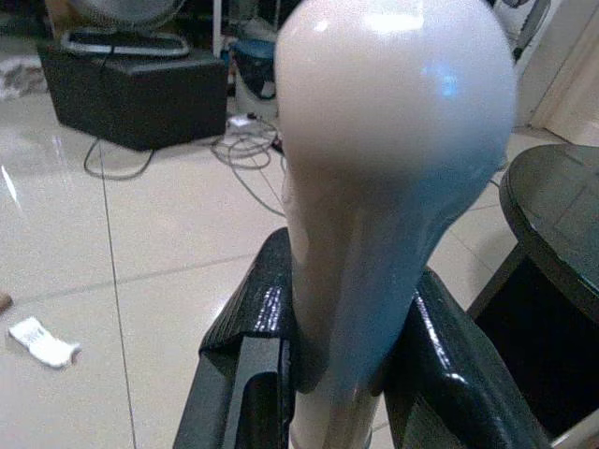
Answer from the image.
the surface at [372, 334]/the surface at [237, 174] farther from lens ... the surface at [237, 174]
nearest pick (the surface at [433, 296], the surface at [249, 185]) ... the surface at [433, 296]
farther from lens, the surface at [268, 185] or the surface at [20, 282] ... the surface at [268, 185]
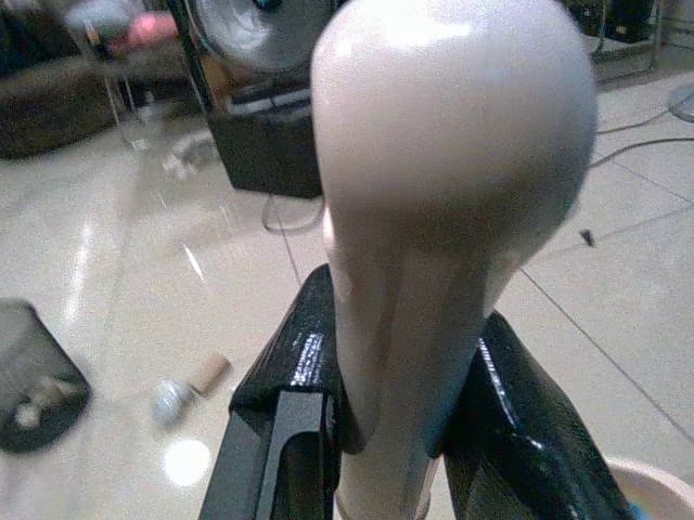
the surface at [395, 159]/the surface at [629, 317] farther from lens ... the surface at [629, 317]
nearest pick (the surface at [196, 29], the surface at [399, 393]) ... the surface at [399, 393]
